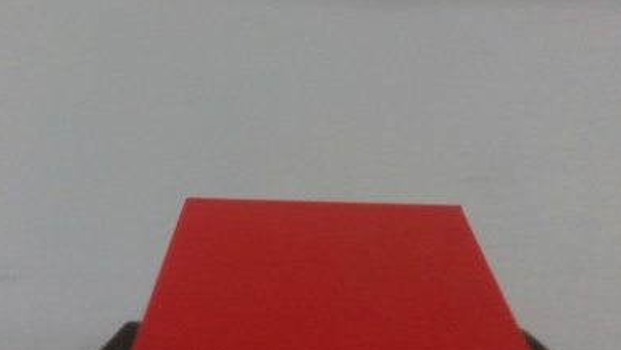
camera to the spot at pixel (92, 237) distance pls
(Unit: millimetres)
approx. 239 millimeters
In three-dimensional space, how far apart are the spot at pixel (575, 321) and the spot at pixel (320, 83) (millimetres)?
approx. 114 millimeters
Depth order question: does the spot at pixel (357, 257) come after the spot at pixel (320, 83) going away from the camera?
no
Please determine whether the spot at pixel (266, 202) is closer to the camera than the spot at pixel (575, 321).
yes
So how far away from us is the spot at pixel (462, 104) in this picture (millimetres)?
approx. 230 millimeters
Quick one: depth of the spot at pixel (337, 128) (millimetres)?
approx. 232 millimeters
